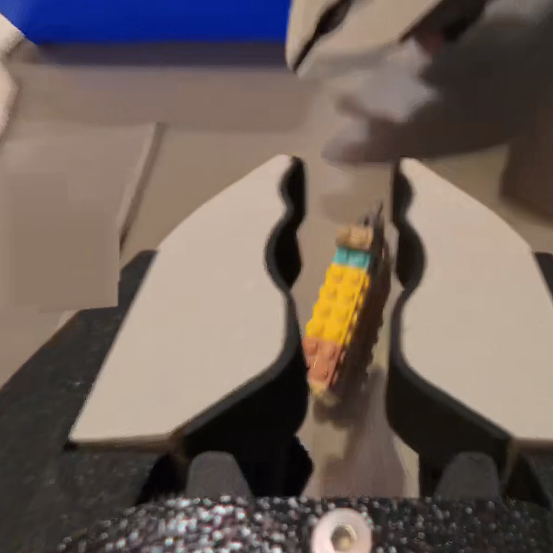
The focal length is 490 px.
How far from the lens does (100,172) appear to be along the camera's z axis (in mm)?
337

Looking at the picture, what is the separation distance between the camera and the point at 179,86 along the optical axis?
355mm

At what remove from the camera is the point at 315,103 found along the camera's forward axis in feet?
0.993

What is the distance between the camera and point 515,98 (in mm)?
252

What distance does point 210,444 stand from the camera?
0.228 ft

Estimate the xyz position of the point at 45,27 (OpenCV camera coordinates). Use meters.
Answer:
(-0.189, -0.211, 0.415)

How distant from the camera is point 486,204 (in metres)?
0.233

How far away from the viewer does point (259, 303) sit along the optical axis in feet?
0.275

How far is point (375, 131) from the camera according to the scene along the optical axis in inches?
10.90

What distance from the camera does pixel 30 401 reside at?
7.5cm
